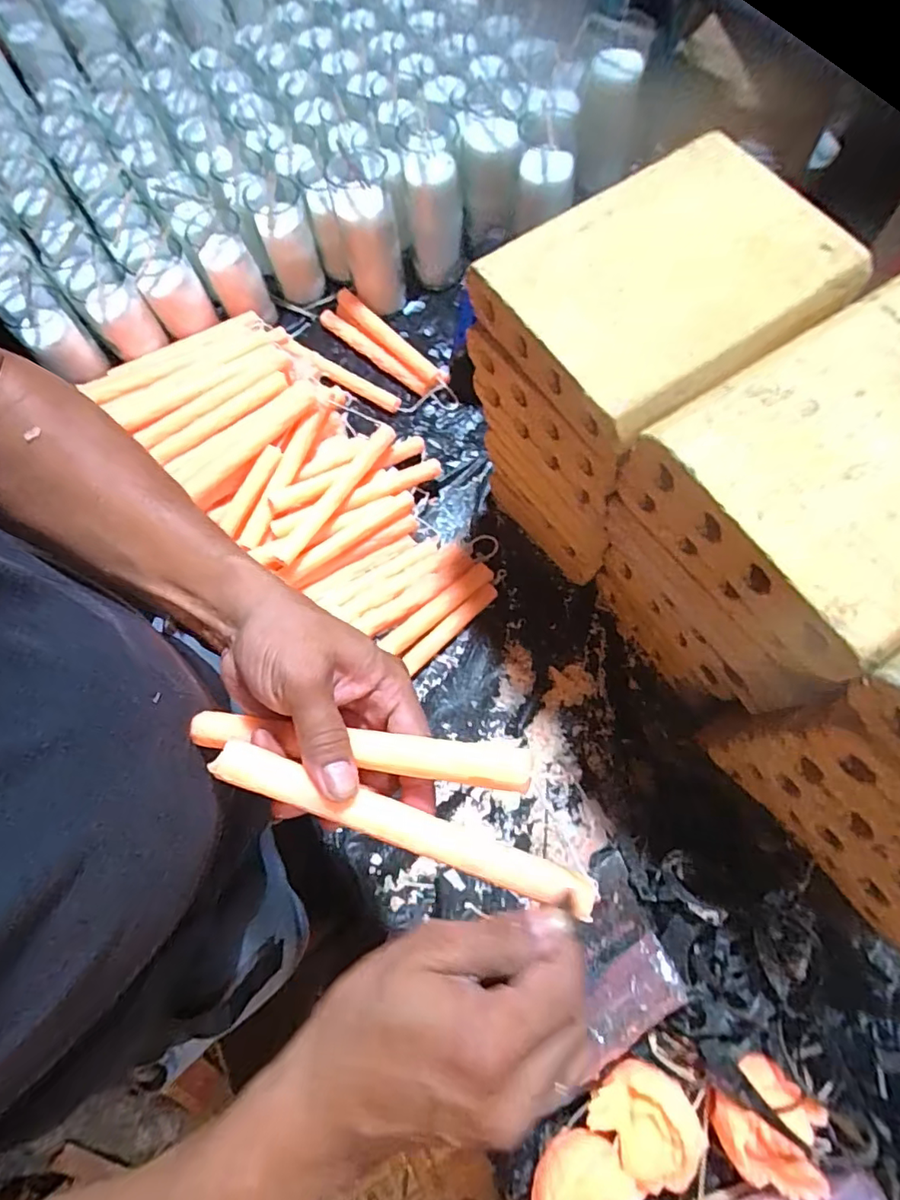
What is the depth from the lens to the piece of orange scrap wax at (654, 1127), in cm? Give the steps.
Opposite edges: (606, 1075), (694, 1181)
Real size across the line of sight ≈ 10.0 cm
Size in the image = sqrt((694 - 606)^2 + (1181 - 1075)^2) = 138 px
Focal length ≈ 550 px
Depth = focal length * real size / size in the image = 550 * 10.0 / 138 = 39.9 cm
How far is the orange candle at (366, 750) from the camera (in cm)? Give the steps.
Opposite edges: (189, 725), (532, 771)
Real size across the line of sight ≈ 17.9 cm
Size in the image = sqrt((532 - 189)^2 + (771 - 725)^2) = 346 px
Depth = focal length * real size / size in the image = 550 * 17.9 / 346 = 28.5 cm
